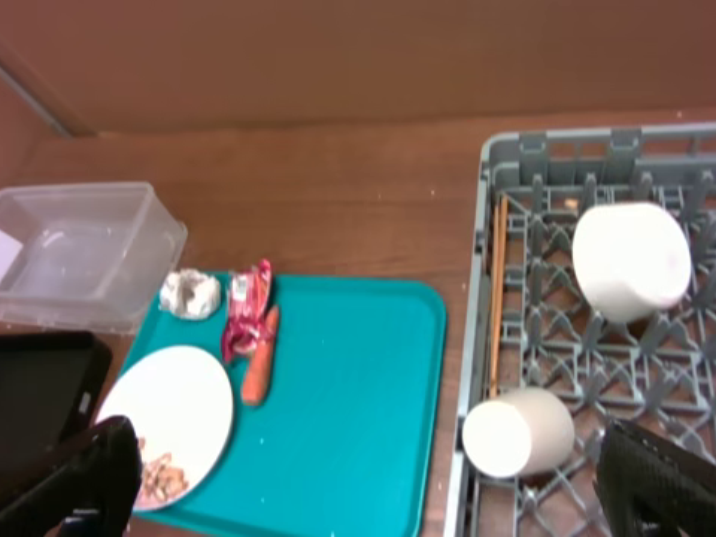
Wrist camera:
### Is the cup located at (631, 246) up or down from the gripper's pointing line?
Down

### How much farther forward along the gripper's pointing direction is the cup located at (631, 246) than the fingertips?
324 mm

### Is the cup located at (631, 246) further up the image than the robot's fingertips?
Yes

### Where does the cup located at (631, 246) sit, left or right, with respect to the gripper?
Right

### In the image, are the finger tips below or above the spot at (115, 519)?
Above

